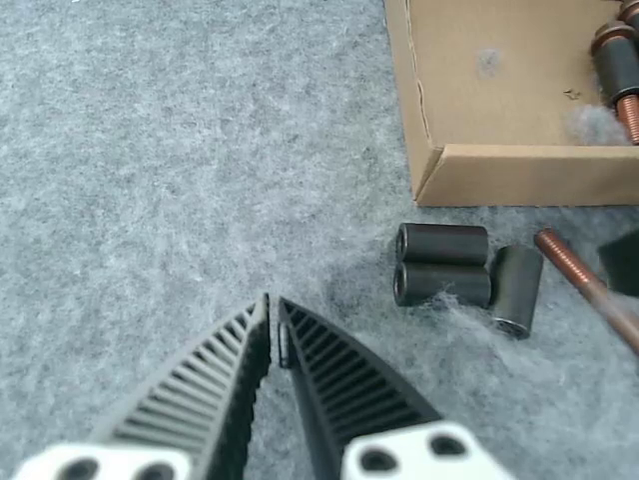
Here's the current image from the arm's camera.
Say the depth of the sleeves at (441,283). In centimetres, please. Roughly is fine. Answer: Relative to the camera, the sleeves at (441,283) sit at a depth of 17 cm.
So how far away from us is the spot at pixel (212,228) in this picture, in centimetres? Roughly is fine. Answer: The spot at pixel (212,228) lies at roughly 19 cm from the camera.
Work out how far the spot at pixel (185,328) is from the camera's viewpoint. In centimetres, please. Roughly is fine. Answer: Along the camera's viewing axis, the spot at pixel (185,328) is 17 cm out.
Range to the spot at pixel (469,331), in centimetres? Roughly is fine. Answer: Looking through the camera, the spot at pixel (469,331) is about 17 cm away.
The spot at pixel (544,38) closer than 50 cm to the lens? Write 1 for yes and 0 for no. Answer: 1
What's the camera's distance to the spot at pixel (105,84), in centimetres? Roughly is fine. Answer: The spot at pixel (105,84) sits 22 cm from the camera.
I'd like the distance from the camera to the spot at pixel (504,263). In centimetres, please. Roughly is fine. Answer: The distance from the camera to the spot at pixel (504,263) comes out to 18 cm.
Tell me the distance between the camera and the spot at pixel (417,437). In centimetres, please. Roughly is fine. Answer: The range from the camera to the spot at pixel (417,437) is 8 cm.
